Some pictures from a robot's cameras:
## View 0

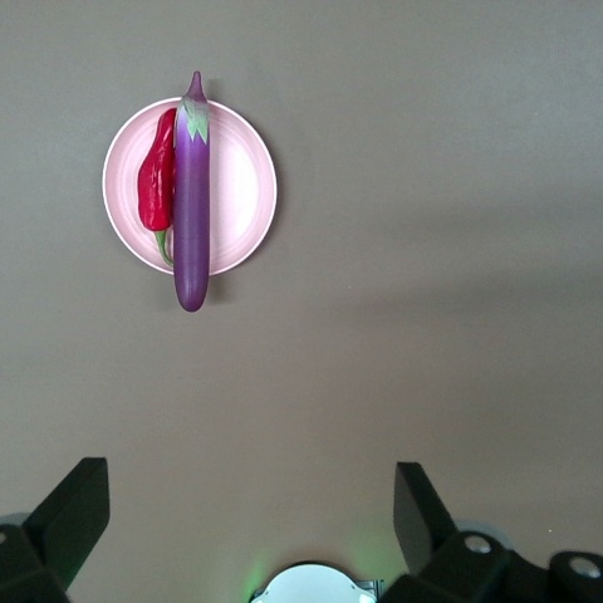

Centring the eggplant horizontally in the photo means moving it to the right.
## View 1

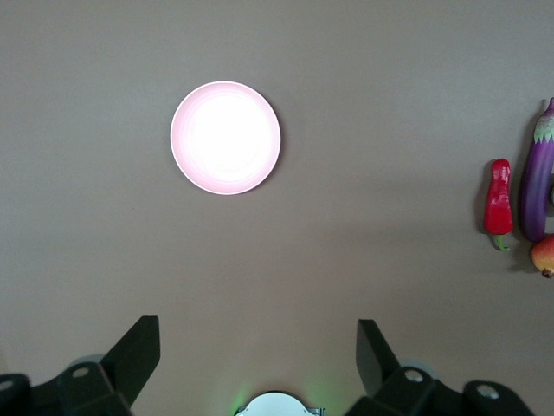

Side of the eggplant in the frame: right.
